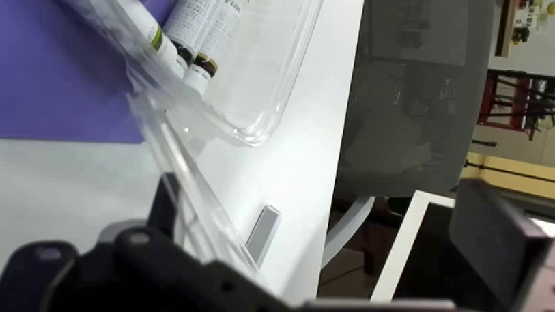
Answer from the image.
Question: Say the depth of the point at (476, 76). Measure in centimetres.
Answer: 85.3

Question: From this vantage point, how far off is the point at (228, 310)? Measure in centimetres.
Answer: 8.6

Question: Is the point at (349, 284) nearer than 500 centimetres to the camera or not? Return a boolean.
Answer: true

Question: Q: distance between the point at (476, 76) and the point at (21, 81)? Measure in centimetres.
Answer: 78.6

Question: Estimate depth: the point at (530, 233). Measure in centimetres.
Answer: 13.4

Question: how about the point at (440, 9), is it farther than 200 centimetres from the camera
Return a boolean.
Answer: false

